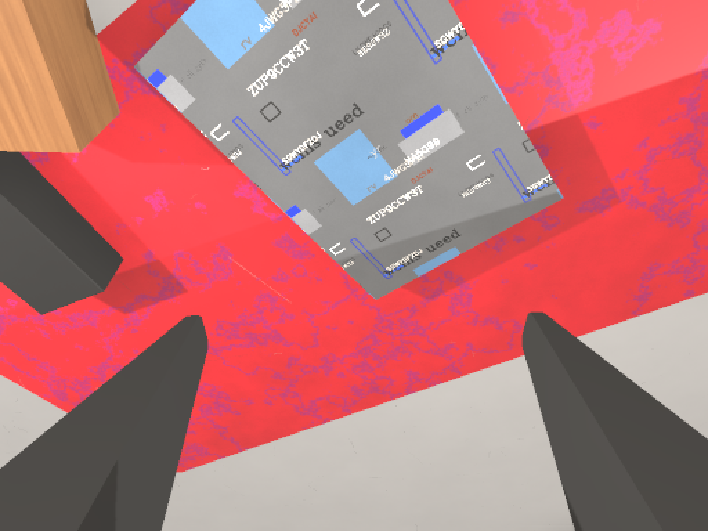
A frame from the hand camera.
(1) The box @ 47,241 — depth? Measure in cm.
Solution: 25.9
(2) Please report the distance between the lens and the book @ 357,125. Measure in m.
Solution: 0.222
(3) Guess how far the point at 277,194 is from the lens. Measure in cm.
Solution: 24.6
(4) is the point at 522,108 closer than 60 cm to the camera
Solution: Yes.
